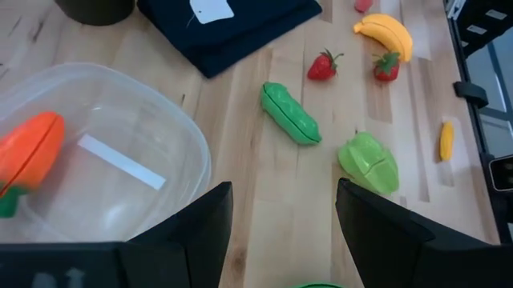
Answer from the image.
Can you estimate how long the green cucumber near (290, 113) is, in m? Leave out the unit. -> 0.092
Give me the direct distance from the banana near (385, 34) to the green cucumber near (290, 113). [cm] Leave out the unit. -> 22.2
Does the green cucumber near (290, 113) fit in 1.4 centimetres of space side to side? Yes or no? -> No.
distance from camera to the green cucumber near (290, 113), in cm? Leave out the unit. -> 28.6
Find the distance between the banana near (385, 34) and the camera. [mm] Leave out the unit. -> 383
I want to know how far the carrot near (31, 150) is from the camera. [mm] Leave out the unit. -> 199
